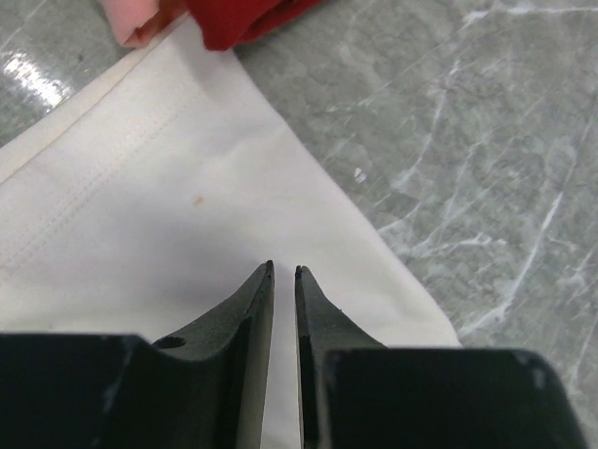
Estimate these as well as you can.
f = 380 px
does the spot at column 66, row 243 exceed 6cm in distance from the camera Yes.
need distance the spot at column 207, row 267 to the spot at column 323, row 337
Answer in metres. About 0.095m.
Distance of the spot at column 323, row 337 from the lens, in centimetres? About 8.0cm.
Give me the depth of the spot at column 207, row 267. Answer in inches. About 6.5in.
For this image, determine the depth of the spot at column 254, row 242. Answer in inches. About 6.8in.
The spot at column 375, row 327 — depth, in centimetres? About 20.3cm.
